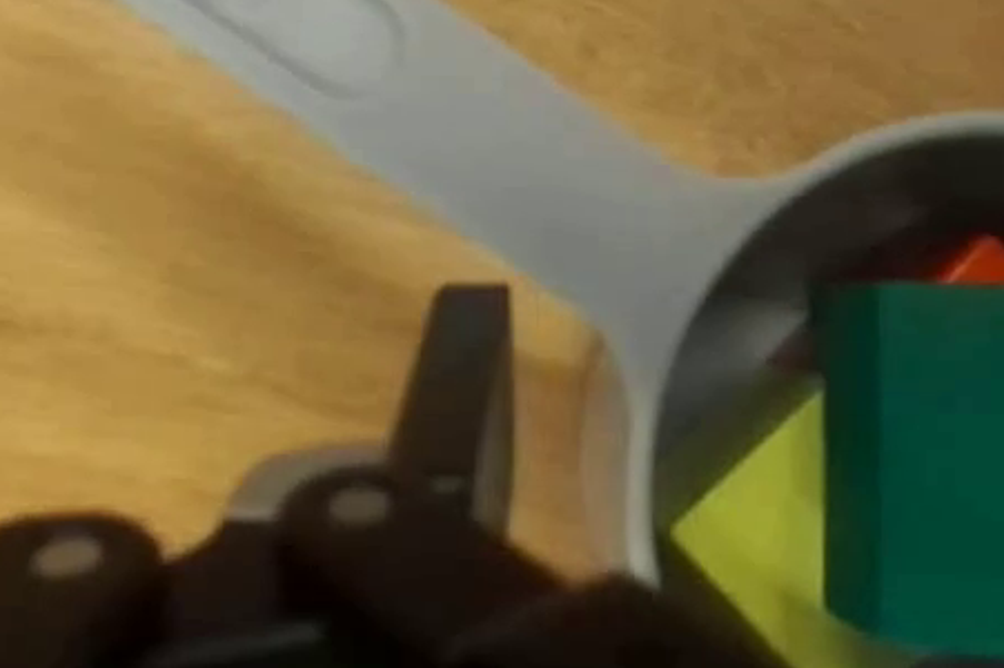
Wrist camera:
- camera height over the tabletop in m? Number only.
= 0.227
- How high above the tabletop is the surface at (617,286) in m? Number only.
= 0.059
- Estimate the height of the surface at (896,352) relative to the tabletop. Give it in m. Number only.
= 0.040
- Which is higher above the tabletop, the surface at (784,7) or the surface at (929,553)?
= surface at (929,553)
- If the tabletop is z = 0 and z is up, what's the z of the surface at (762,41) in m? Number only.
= 0.000
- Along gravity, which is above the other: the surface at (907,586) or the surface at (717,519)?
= surface at (907,586)
